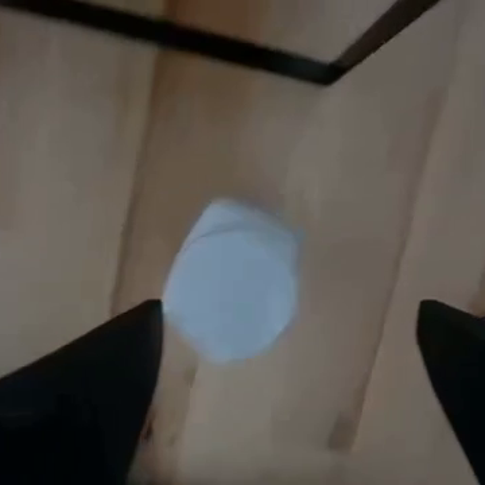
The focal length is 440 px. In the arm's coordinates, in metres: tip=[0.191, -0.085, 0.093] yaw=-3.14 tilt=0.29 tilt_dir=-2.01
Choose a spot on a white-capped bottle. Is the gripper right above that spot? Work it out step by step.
White-capped bottle: pixel (229, 279)
Where the gripper would land: (281, 303)
Gap right in the image ≈ -0.016 m
Gap up in the image ≈ 0.008 m
Image right, in the arm's axes = (cos(yaw), sin(yaw)) = (cos(-3.14), sin(-3.14)) = (-1.000, -0.002)
Image up, in the arm's axes = (-sin(yaw), cos(yaw)) = (0.002, -1.000)
Move = gap right × image right + gap up × image up = -0.016 × (-1.000, -0.002) + 0.008 × (0.002, -1.000) = (0.016, -0.008) m
New position = tip + move = (0.191, -0.085) + (0.016, -0.008) = (0.207, -0.093) m
Distance to move = √(0.016² + (-0.008)²) = 0.018 m
Lined up (within 0.02 m)? 0.018 < 0.02, so yes
